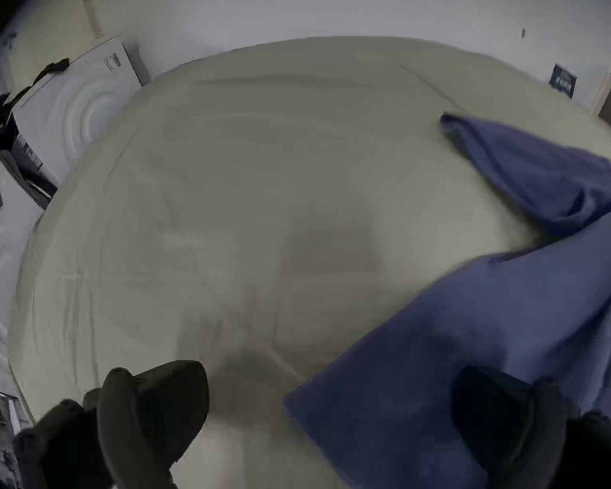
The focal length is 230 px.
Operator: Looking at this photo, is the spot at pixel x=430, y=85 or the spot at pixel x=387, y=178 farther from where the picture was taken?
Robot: The spot at pixel x=430, y=85.
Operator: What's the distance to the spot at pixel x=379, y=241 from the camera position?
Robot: Around 0.101 m.
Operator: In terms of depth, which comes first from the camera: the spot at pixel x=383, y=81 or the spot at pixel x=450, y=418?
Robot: The spot at pixel x=450, y=418.
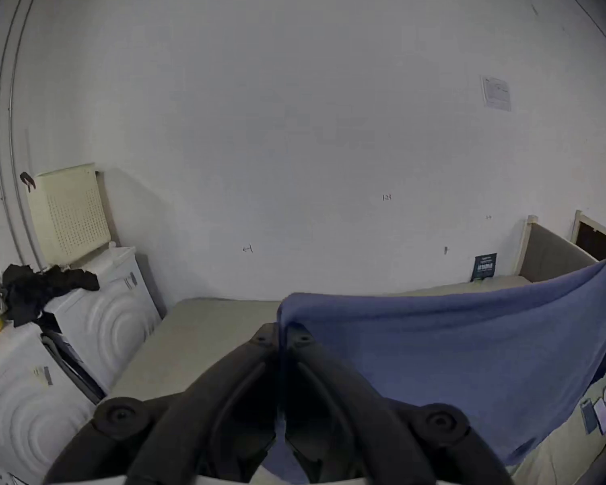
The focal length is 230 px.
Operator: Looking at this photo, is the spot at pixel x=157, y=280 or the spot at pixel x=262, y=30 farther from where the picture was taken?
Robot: The spot at pixel x=157, y=280.
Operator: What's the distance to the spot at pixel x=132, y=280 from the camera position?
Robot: Around 0.907 m.
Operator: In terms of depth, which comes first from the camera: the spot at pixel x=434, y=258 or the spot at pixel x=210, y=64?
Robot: The spot at pixel x=210, y=64.
